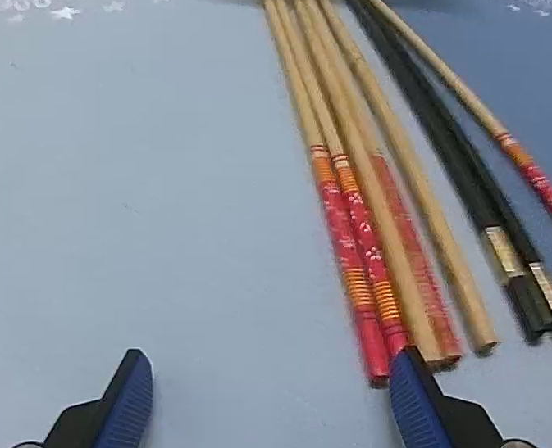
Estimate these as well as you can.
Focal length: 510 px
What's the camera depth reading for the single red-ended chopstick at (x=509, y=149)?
0.191 metres
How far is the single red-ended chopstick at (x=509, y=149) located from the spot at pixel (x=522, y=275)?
0.065 metres
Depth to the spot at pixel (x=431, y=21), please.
0.266 metres
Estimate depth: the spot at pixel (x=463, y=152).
0.188 metres
